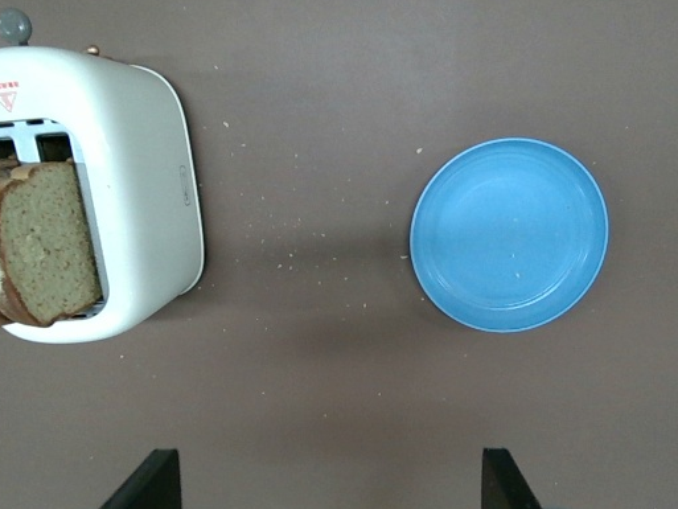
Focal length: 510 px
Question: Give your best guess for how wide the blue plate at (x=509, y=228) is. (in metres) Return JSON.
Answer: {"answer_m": 0.197}

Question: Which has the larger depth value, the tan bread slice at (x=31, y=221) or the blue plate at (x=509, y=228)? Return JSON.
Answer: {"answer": "blue plate"}

